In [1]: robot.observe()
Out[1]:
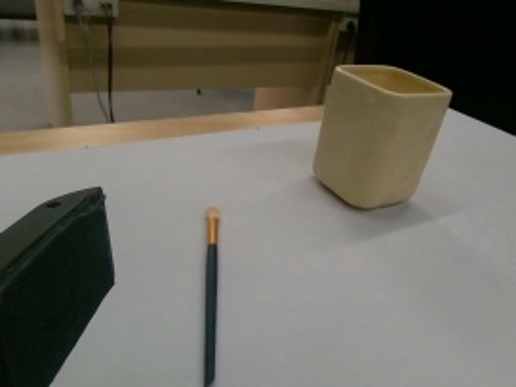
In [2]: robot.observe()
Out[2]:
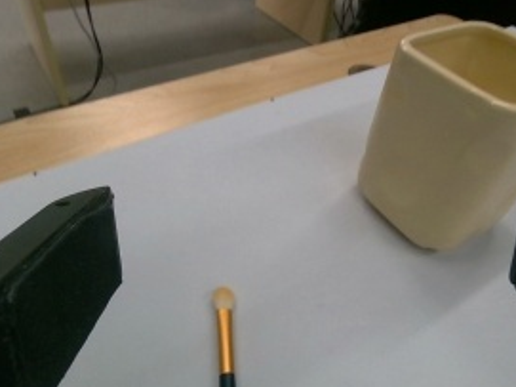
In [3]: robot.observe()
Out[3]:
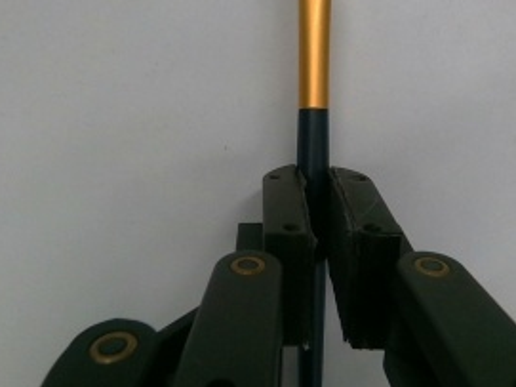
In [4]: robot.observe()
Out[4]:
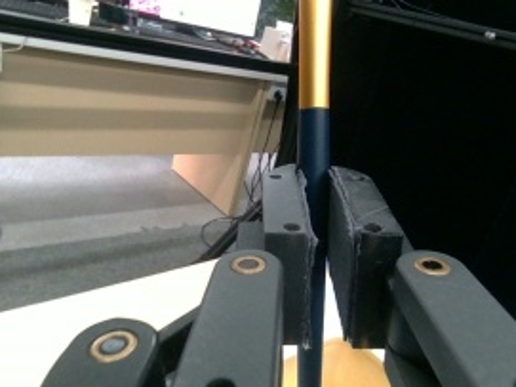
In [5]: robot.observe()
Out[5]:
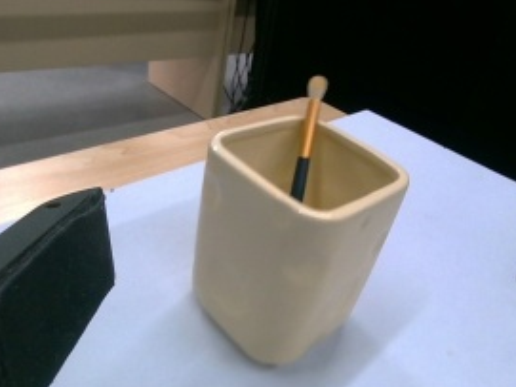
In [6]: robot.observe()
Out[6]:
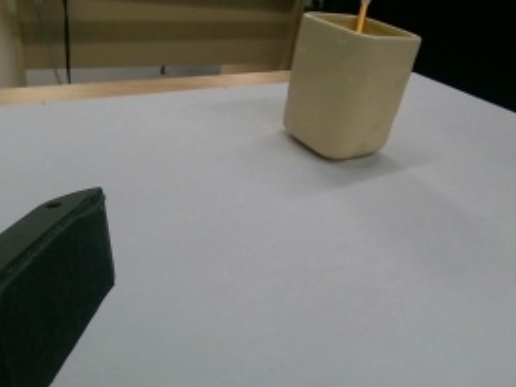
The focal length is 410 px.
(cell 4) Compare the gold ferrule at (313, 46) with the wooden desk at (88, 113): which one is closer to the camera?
The gold ferrule
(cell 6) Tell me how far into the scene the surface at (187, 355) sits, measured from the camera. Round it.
19 centimeters
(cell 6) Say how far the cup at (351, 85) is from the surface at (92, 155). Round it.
21 centimeters
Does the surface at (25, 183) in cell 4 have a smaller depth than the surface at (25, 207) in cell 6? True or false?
False
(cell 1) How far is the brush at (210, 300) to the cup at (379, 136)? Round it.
19 centimeters
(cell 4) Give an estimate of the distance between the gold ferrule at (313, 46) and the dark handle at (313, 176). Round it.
3 centimeters
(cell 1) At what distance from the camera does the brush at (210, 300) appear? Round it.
25 centimeters
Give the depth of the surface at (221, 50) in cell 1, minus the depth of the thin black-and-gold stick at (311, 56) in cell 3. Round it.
168 centimeters
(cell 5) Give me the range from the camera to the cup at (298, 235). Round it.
17 centimeters
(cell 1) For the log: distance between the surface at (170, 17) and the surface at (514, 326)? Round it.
160 centimeters
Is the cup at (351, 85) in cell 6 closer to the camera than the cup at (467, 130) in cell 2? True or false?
False
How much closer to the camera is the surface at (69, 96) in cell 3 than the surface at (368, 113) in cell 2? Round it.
26 centimeters
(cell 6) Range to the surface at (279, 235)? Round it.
27 centimeters
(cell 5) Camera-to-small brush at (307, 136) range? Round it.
24 centimeters
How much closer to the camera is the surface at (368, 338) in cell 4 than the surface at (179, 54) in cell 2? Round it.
183 centimeters
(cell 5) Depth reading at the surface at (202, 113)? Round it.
213 centimeters
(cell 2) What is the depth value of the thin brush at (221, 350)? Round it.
20 centimeters
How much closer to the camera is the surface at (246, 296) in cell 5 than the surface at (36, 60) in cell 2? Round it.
160 centimeters
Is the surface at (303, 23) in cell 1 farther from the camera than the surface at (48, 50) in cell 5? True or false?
True
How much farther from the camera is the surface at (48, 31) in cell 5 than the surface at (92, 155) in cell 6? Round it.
107 centimeters
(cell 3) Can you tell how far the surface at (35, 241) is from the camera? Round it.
12 centimeters
